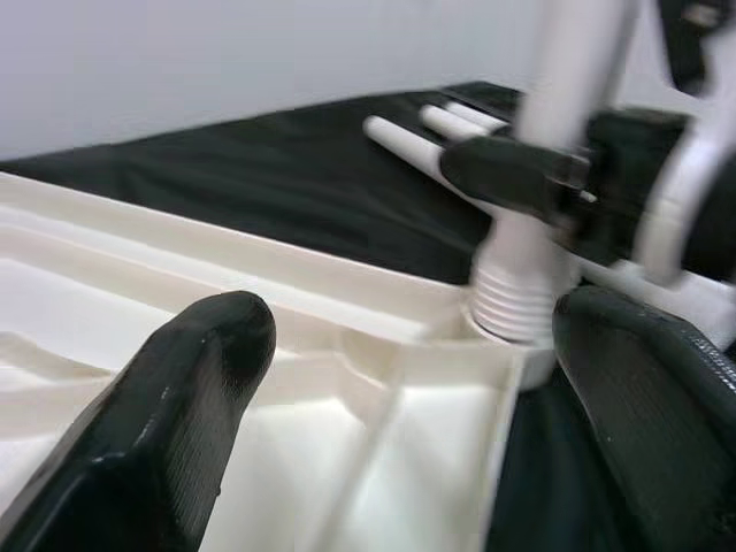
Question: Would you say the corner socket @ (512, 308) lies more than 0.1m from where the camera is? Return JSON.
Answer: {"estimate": true}

